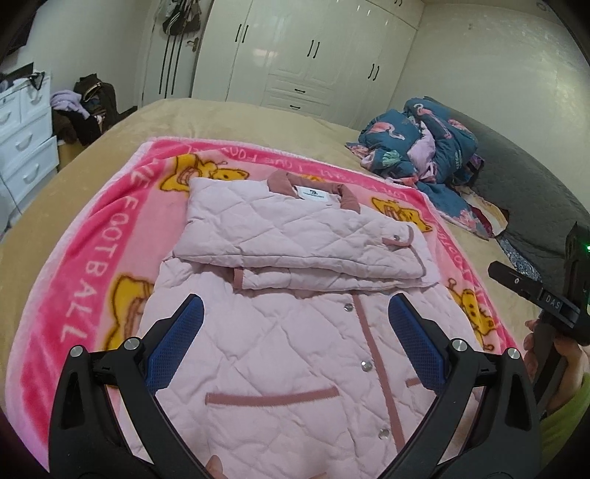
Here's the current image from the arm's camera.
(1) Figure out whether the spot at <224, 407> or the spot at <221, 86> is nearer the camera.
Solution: The spot at <224, 407>
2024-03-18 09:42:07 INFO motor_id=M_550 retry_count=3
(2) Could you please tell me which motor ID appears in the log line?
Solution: The motor ID is M_550
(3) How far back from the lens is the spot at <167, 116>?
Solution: Around 0.854 m
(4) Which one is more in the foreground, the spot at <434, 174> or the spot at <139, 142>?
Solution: The spot at <139, 142>
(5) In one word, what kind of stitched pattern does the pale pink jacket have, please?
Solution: Quilted
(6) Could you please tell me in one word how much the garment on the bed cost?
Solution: Unknown
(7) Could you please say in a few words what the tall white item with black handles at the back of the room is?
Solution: A wardrobe
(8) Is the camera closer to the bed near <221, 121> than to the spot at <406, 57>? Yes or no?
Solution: Yes
